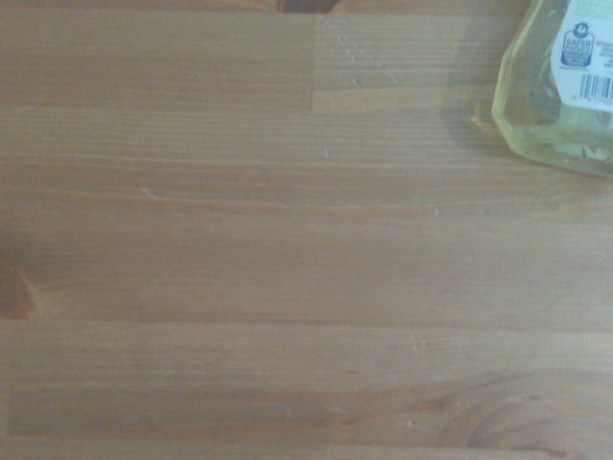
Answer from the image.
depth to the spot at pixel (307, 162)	0.254 m
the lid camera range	lid not found
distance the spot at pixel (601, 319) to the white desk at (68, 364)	can't see any white desk
